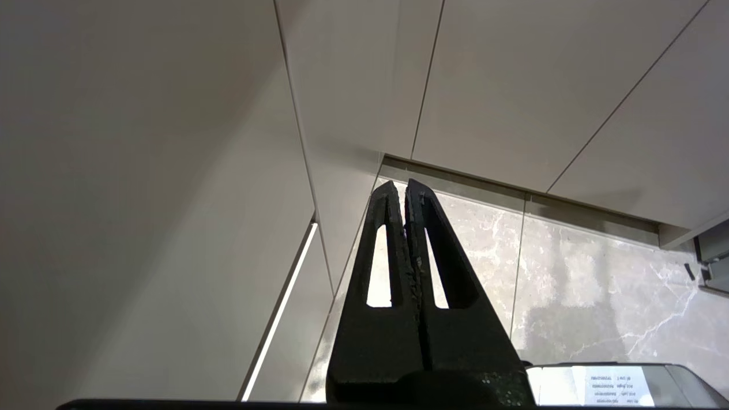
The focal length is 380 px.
Is it the surface at <349, 52> or the surface at <418, 88> that's farther from the camera?
A. the surface at <349, 52>
B. the surface at <418, 88>

B. the surface at <418, 88>

Next, the distance between the surface at <728, 312> and the surface at <349, 52>.
A. 85.8in
B. 40.4in
C. 19.1in

B. 40.4in

Tell me the distance from the camera to the surface at <617, 179>.
A. 47.4in
B. 116.8in
C. 74.4in
D. 30.2in

D. 30.2in

What's the camera's distance to the surface at <668, 318>?
A. 17.3in
B. 118.1in
C. 32.8in
D. 62.2in

C. 32.8in

If you measured straight from the surface at <668, 318> to the surface at <617, 179> with a ruler, what would you get?
A. 6.6in
B. 13.9in

B. 13.9in

